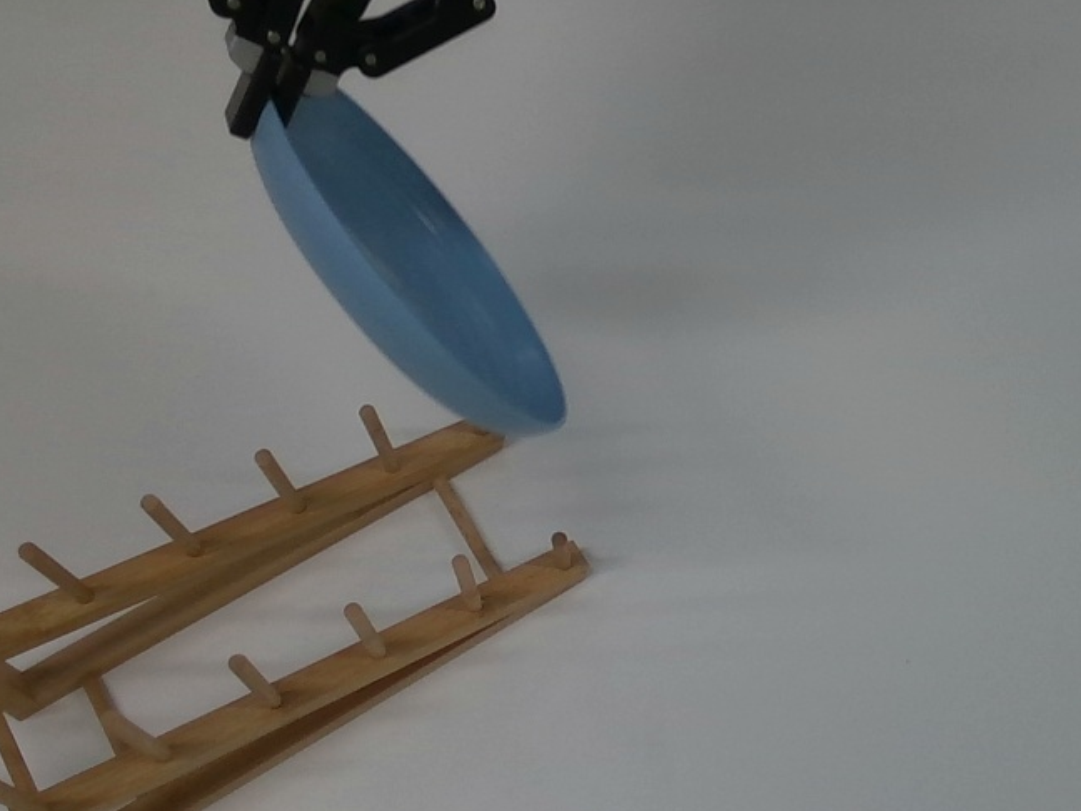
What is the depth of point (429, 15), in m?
0.576
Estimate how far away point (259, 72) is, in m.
0.566
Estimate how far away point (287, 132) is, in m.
0.586
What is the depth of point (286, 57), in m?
0.582
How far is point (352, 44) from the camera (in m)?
0.577
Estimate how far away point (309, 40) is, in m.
0.567
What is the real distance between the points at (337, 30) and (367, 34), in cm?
2.2
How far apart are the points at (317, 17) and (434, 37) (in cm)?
4.6
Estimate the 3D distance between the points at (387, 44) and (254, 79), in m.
0.052
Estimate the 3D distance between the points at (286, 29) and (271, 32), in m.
0.006
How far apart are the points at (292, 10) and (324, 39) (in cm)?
1.6
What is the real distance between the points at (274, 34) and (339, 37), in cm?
2.4
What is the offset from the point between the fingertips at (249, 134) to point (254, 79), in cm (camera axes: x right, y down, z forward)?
0.8, -1.8, -1.8
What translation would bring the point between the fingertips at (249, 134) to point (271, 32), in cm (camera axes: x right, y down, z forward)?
1.8, -3.3, -3.0
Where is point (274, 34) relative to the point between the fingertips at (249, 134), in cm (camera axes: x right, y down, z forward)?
1.9, -3.2, -3.0
